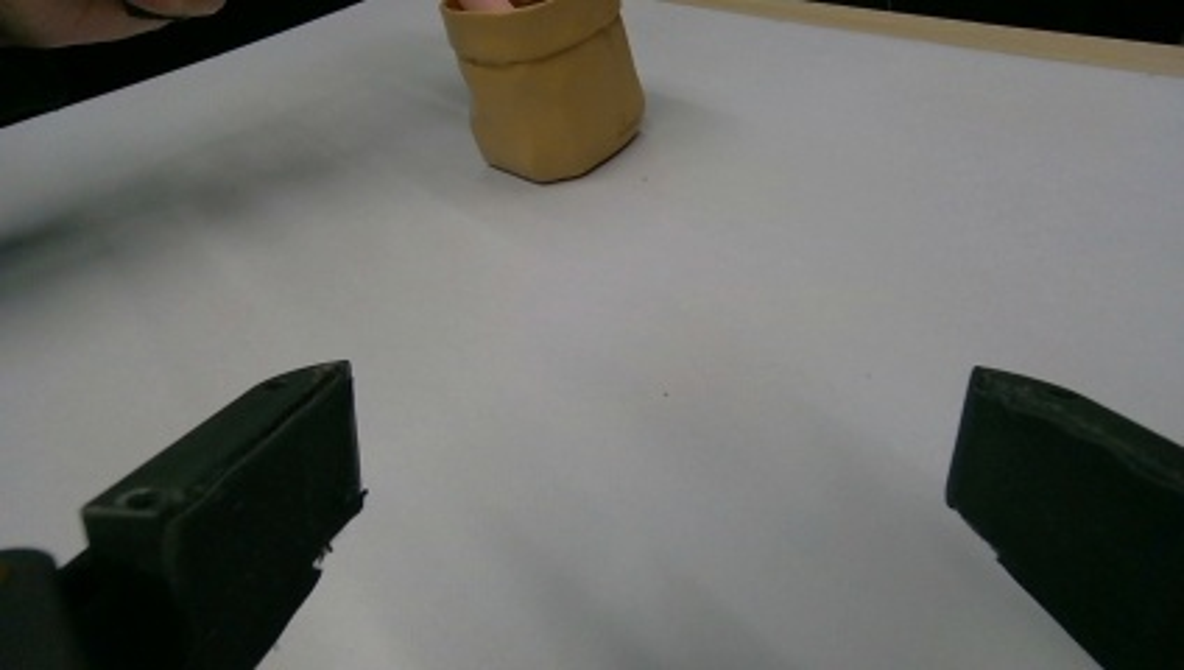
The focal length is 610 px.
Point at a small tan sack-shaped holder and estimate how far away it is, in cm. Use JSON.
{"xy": [545, 57], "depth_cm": 24.4}
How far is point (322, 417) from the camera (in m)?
0.081
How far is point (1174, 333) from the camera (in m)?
0.176
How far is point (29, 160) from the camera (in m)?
0.402
